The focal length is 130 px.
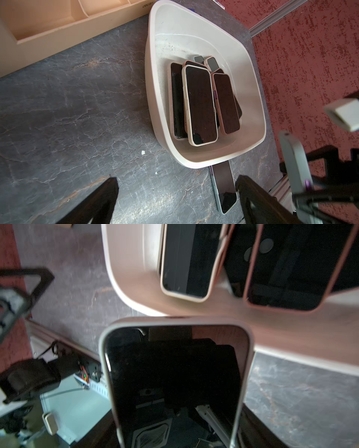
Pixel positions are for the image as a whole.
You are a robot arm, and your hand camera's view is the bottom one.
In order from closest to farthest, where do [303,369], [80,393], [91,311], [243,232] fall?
[243,232] < [303,369] < [91,311] < [80,393]

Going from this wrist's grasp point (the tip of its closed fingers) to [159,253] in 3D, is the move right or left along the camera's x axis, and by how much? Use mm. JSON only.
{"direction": "left", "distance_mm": 31}

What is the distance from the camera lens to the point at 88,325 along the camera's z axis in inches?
13.86

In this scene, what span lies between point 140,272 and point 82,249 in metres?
0.19

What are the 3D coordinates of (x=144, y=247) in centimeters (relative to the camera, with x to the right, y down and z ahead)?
(-5.6, -14.0, 21.6)

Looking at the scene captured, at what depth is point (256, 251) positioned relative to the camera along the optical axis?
142mm

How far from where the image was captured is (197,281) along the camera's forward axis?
164 millimetres

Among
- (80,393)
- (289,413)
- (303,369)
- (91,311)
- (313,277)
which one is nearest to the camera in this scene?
(313,277)

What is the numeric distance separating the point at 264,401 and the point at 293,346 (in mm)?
145

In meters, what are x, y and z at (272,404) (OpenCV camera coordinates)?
(0.166, 0.113, 0.219)

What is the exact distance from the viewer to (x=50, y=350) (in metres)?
0.46

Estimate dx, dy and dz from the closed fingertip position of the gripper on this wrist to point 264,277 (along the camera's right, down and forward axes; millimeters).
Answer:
(99, -112, 48)

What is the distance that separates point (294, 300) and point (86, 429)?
31.01 inches

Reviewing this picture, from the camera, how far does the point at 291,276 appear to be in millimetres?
136

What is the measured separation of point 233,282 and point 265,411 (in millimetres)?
219

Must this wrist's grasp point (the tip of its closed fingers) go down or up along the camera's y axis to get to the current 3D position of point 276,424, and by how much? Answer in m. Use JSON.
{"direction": "down", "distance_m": 0.101}

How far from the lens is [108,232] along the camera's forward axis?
0.17m

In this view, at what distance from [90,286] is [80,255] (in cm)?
6.7

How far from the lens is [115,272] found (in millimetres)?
180

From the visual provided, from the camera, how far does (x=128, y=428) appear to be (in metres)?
0.07

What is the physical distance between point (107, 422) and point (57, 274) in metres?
0.45

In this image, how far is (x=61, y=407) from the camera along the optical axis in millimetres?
593

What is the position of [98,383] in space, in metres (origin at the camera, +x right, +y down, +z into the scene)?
(-0.253, 0.144, 0.401)

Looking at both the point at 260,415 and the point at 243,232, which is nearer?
the point at 243,232

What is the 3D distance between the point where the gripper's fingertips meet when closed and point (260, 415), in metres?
0.22

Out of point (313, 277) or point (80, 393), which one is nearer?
point (313, 277)

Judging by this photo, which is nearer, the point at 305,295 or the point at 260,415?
the point at 305,295
